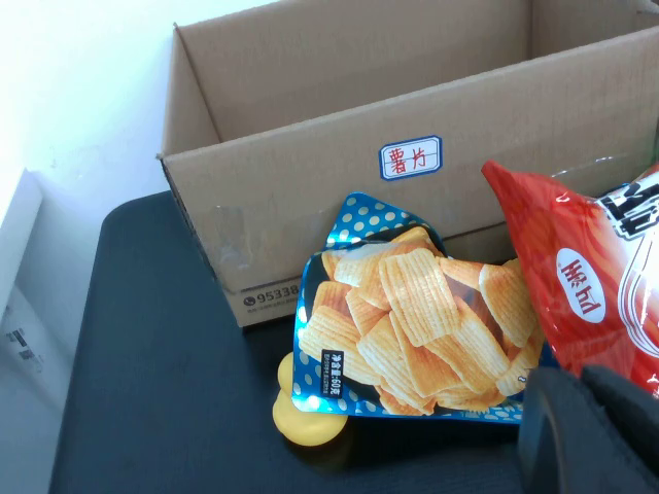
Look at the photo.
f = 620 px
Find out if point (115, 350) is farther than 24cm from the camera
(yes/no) yes
